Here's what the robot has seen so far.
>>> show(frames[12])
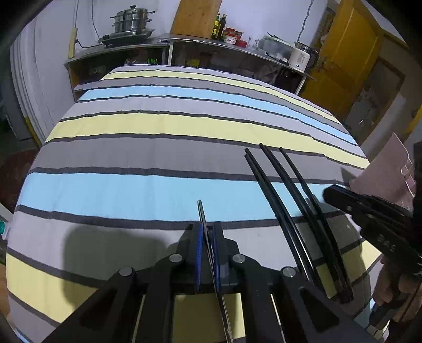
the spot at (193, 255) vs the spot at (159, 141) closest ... spot at (193, 255)
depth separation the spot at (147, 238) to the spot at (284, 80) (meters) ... 1.09
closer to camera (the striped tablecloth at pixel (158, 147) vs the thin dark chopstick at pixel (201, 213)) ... thin dark chopstick
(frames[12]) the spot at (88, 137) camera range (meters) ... 0.15
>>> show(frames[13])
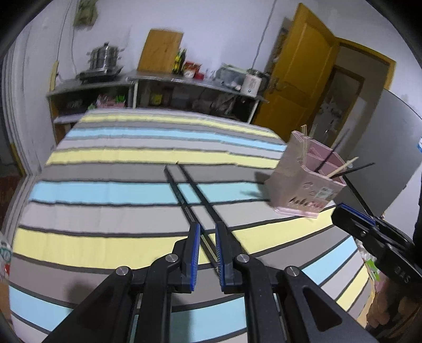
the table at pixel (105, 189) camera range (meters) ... 0.23
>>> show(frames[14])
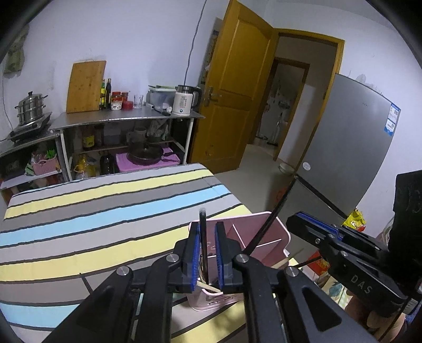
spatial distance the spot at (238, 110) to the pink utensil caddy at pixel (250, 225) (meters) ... 1.60
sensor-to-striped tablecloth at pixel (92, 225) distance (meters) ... 0.29
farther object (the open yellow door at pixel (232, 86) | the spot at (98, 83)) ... open yellow door at pixel (232, 86)
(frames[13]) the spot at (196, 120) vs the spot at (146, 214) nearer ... spot at (146, 214)
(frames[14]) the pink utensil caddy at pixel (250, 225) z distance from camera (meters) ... 0.25
